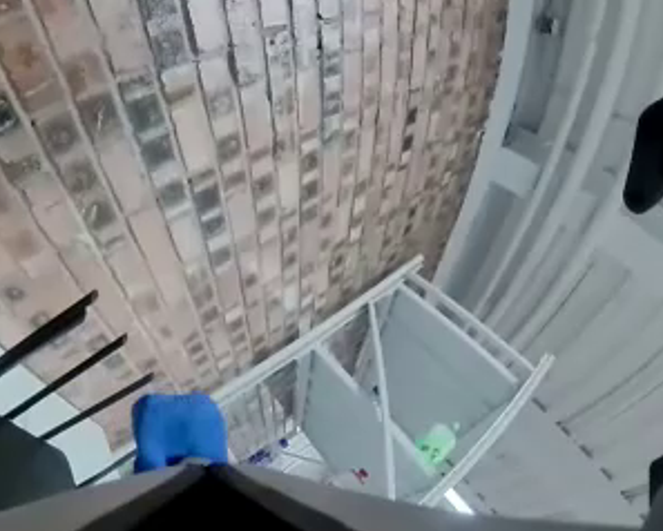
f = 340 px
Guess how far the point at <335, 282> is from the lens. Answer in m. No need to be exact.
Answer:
1.12 m
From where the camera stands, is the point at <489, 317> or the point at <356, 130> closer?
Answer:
the point at <356, 130>
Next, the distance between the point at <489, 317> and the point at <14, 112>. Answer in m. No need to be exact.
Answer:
2.26 m
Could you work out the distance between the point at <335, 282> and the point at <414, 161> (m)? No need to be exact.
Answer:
0.44 m
